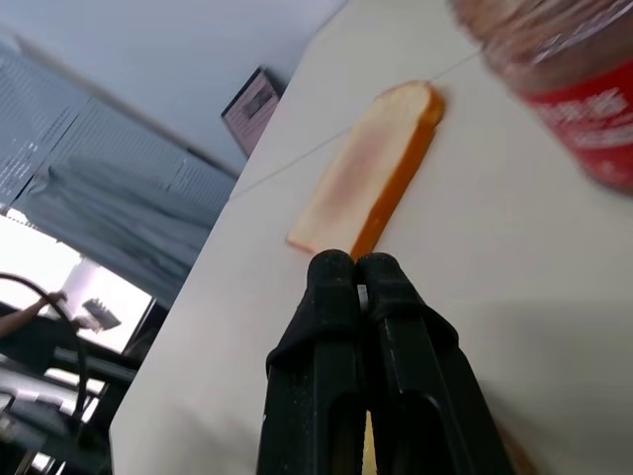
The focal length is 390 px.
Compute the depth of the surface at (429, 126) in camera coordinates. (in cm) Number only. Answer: 23.1
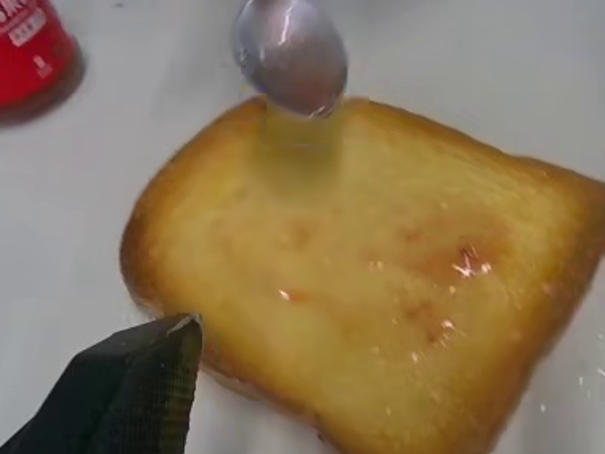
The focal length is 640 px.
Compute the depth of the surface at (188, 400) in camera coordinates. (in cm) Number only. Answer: 9.6
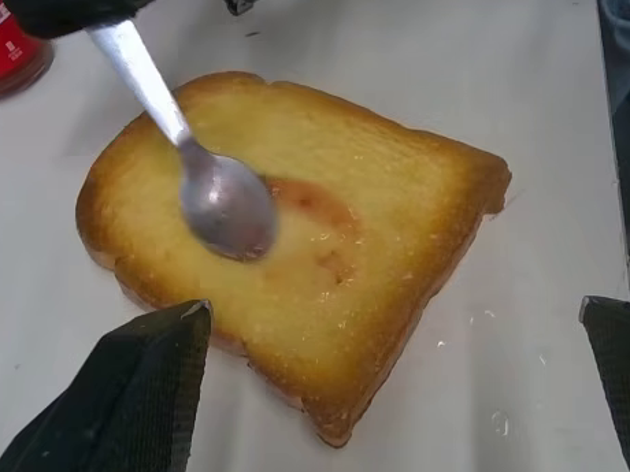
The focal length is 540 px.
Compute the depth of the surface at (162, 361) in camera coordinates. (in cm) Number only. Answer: 7.8
